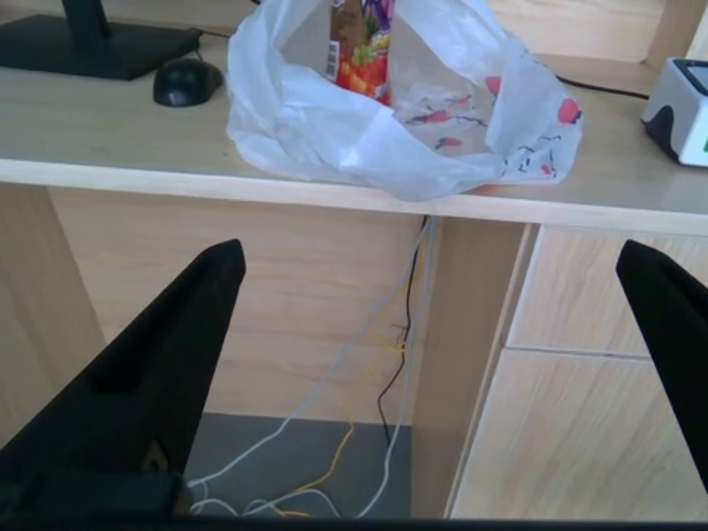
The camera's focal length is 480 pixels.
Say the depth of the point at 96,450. 0.072 m
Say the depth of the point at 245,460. 1.199 m
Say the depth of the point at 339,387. 1.198 m
